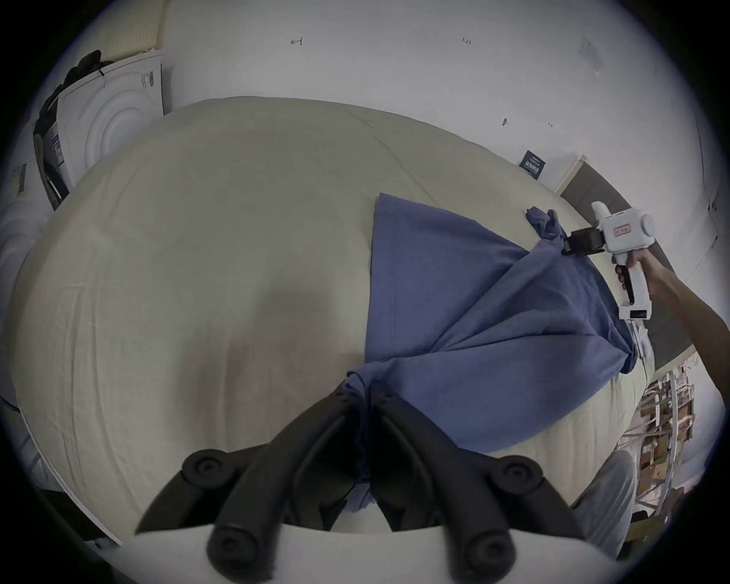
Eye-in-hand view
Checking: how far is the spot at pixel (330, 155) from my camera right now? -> 27.9 cm
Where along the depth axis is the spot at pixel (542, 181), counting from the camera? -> 89.9 cm
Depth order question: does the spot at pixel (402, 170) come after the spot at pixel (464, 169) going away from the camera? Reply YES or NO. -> NO
